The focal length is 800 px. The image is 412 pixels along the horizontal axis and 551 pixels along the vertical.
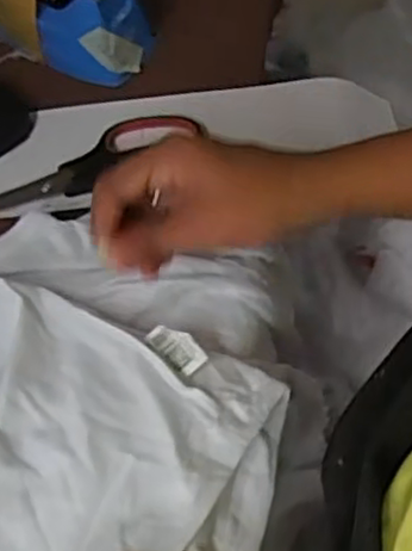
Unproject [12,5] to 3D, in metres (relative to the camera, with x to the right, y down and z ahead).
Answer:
(-0.131, -0.183, 0.548)

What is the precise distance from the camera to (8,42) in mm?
586

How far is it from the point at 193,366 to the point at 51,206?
0.163 m

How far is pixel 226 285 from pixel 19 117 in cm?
19.8

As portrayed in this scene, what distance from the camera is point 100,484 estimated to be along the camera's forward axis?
420 mm

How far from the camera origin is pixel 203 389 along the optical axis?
44.2 centimetres

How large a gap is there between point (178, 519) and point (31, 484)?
7.8cm

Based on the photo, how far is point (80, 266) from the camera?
0.491 metres

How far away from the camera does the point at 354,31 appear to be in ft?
3.467

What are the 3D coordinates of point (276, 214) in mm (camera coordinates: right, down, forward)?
(36, -31, 399)

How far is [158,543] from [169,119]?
0.927 ft

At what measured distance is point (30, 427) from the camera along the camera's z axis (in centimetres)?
43.2

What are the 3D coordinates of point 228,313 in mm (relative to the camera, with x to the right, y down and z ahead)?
(14, 22, 486)

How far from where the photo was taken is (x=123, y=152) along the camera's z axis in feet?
1.790

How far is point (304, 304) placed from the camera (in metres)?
0.880

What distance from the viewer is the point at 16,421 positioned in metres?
0.432
